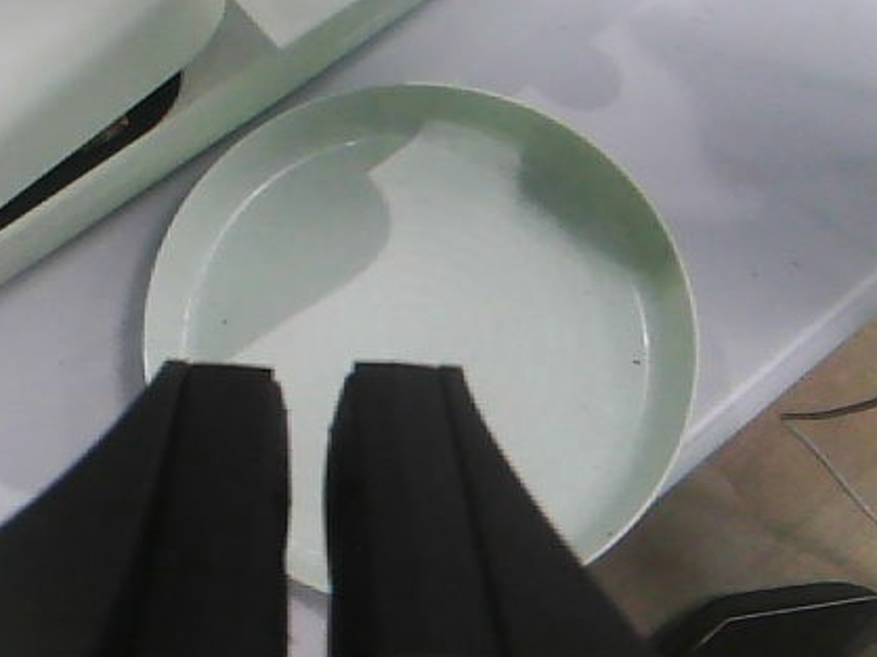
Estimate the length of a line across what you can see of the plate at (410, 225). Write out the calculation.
Physical size: about 18.6 cm
Edges: (145, 360), (691, 301)
Size in the image = sqrt((691 - 145)^2 + (360 - 301)^2) = 549 px
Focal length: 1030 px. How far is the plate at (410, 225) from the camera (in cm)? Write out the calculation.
Distance = focal length * physical size / size in the image = 1030 * 18.6 / 549 = 34.9 cm
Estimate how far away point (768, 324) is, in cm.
36.1
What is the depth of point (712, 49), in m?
0.412
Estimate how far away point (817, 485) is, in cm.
112.8
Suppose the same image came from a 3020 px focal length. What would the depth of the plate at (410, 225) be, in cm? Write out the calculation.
Distance = focal length * physical size / size in the image = 3020 * 18.6 / 549 = 102.3 cm
